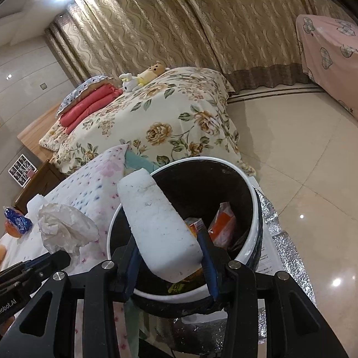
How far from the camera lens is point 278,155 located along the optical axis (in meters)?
0.792

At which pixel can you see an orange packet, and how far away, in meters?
(223, 220), 0.256 meters

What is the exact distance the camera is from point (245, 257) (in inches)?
5.07

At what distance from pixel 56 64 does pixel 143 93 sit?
203.5cm

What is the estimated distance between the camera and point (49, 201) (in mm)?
391

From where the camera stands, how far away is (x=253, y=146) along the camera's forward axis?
91.5 cm

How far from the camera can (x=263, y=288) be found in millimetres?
61

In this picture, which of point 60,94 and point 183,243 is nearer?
point 183,243

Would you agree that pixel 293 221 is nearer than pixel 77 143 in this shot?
Yes

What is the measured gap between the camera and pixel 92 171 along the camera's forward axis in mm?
347

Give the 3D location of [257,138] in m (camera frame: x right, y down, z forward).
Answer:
(0.488, -0.253, 0.949)

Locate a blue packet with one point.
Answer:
(18, 220)

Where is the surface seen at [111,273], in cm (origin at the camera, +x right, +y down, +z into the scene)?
(-3.2, 4.4, 6.7)

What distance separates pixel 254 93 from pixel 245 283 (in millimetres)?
1827

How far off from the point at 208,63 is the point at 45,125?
1.863 metres

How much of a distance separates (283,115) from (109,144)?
123.5 cm

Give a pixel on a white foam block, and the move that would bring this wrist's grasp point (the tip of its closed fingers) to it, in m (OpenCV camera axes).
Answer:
(160,229), offset (-0.004, -0.018, -0.039)

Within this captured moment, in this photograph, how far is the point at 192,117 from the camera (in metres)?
0.741

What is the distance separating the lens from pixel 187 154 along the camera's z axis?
87.2 cm

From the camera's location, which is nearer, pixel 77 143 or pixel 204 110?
pixel 204 110
